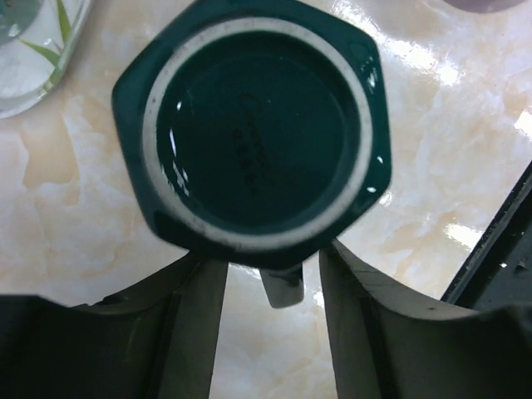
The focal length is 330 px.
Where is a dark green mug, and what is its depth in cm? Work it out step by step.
Location: (250, 110)
Opposite edges: (122, 145), (387, 127)
Size in the image = sqrt((387 - 122)^2 + (145 - 127)^2) = 266 px
Real size ≈ 5.4 cm
Depth = focal length * real size / size in the image = 330 * 5.4 / 266 = 6.7 cm
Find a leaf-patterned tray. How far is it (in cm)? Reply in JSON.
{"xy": [34, 56], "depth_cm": 15.6}
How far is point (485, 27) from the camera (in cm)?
17.0
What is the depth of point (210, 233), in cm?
7.0
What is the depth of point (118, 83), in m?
0.063
